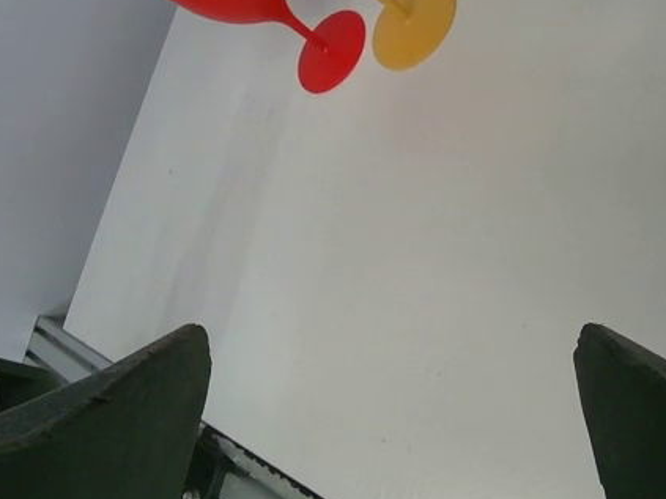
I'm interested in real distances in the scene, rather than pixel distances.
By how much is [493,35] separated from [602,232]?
6.43 inches

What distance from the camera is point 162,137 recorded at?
2.216ft

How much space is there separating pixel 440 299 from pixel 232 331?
0.653ft

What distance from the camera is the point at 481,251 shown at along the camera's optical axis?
1.184 feet

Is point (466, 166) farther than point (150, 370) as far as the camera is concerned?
Yes

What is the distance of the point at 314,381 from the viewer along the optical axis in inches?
16.76

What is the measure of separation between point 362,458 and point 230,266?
0.707 ft

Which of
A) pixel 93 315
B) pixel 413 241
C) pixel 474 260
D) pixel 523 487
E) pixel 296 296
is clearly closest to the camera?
pixel 523 487

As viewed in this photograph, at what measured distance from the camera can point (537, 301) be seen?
0.327m

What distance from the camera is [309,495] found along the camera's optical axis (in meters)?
0.401

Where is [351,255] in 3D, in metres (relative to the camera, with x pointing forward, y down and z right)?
(0.434, 0.005, 0.014)

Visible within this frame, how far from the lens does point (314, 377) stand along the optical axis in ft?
1.402

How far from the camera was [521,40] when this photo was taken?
383 mm

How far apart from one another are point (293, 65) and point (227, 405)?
29.2 cm

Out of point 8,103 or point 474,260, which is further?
point 8,103

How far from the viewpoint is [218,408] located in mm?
488

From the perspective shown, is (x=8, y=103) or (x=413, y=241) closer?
(x=413, y=241)

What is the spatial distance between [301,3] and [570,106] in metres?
0.307

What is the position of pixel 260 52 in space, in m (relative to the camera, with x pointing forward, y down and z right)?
(0.589, -0.184, -0.067)

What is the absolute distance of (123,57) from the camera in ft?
2.518

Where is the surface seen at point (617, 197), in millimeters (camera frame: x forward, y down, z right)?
(311, -28, 150)

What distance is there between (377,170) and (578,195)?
155 millimetres

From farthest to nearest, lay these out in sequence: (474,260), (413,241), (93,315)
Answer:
(93,315) → (413,241) → (474,260)
